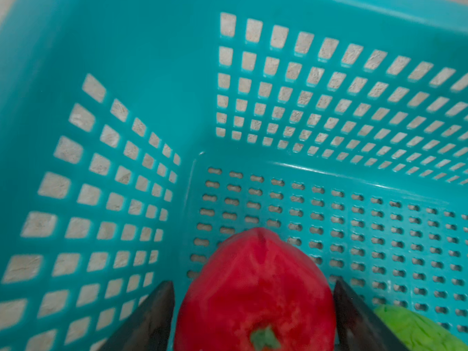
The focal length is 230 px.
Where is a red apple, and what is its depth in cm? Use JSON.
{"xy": [255, 301], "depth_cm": 7.8}
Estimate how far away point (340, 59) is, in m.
0.098
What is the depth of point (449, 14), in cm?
8.5
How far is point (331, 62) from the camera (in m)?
0.100
